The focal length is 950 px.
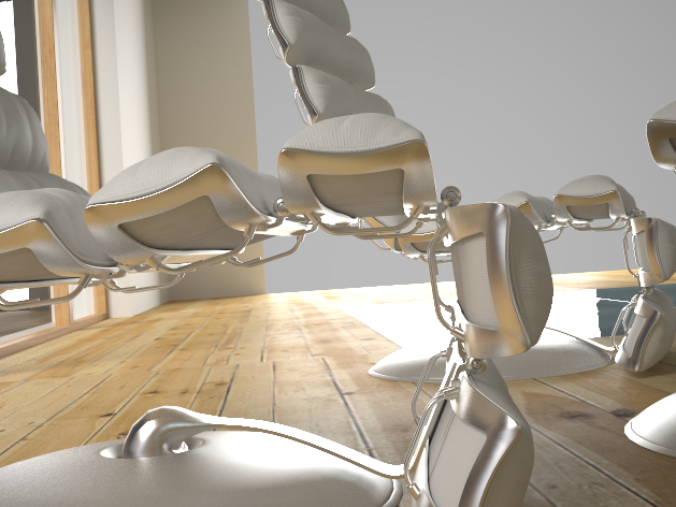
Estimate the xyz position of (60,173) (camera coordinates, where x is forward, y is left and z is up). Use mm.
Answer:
(4339, 1241, 360)

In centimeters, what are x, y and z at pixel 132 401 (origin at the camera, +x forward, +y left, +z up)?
(194, 41, -30)

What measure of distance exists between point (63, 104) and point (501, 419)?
13.6ft

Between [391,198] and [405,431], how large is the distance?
0.64 metres

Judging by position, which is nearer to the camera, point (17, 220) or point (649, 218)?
point (17, 220)

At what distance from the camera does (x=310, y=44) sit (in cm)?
205

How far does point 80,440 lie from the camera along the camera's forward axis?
60.2 inches

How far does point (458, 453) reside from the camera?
0.81m

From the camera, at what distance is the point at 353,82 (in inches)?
94.0

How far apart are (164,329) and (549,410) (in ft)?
9.24

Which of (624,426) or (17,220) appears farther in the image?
(624,426)

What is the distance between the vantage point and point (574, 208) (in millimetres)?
1814

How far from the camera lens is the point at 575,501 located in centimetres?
97

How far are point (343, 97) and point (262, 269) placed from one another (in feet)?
18.1

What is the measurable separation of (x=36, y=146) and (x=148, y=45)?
600 centimetres

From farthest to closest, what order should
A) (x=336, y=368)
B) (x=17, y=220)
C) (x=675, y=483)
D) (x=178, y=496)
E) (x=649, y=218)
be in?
(x=336, y=368) → (x=649, y=218) → (x=675, y=483) → (x=178, y=496) → (x=17, y=220)

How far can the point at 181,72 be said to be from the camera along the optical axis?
7.47m

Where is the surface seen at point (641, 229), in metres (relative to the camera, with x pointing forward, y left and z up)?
(1.76, -0.57, 0.05)

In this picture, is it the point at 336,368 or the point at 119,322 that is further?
the point at 119,322

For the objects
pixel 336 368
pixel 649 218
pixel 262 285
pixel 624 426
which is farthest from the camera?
pixel 262 285

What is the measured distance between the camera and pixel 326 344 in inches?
114

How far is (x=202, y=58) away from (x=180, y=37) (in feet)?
0.78

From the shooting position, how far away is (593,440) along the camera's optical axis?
4.09ft
